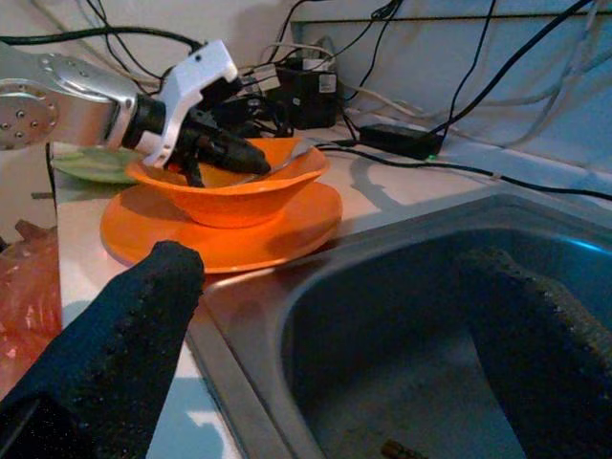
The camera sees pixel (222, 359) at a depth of 22 centimeters.
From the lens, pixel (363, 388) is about 38 centimeters away.
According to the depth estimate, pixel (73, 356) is 6 centimeters from the camera.
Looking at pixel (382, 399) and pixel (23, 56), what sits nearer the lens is pixel (23, 56).
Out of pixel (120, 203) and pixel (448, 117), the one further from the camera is pixel (448, 117).
